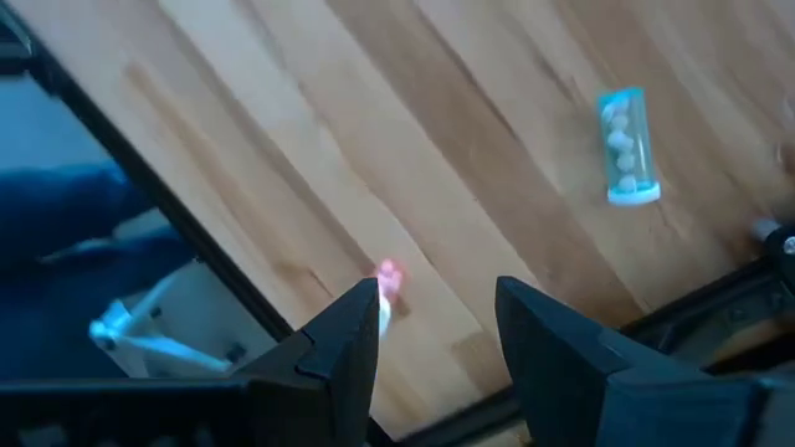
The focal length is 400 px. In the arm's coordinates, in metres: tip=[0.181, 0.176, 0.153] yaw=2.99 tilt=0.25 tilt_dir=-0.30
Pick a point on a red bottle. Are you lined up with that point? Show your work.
Red bottle: at (389, 282)
Going straight down, the gripper lands at: (485, 173)
Gap right in the image ≈ -0.065 m
Gap up in the image ≈ -0.084 m
Image right, in the arm's axes = (cos(yaw), sin(yaw)) = (cos(2.99), sin(2.99)) = (-0.989, 0.151)
Image up, in the arm's axes = (-sin(yaw), cos(yaw)) = (-0.151, -0.989)
Move = gap right · image right + gap up · image up = -0.065 · (-0.989, 0.151) + (-0.084) · (-0.151, -0.989) = (0.077, 0.073) m
Goal = tip + move = (0.181, 0.176) + (0.077, 0.073) = (0.258, 0.249) m
Distance to move = √(0.077² + 0.073²) = 0.106 m
Lined up (within 0.02 m)? 0.106 ≥ 0.02, so no
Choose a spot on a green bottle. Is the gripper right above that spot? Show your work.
Green bottle: at (626, 145)
Going straight down, the gripper lands at: (485, 173)
Gap right in the image ≈ 0.079 m
Gap up in the image ≈ 0.022 m
Image right, in the arm's axes = (cos(yaw), sin(yaw)) = (cos(2.99), sin(2.99)) = (-0.989, 0.151)
Image up, in the arm's axes = (-sin(yaw), cos(yaw)) = (-0.151, -0.989)
Move = gap right · image right + gap up · image up = 0.079 · (-0.989, 0.151) + 0.022 · (-0.151, -0.989) = (-0.081, -0.010) m
Goal = tip + move = (0.181, 0.176) + (-0.081, -0.010) = (0.100, 0.166) m
Distance to move = √((-0.081)² + (-0.010)²) = 0.082 m
Lined up (within 0.02 m)? 0.082 ≥ 0.02, so no
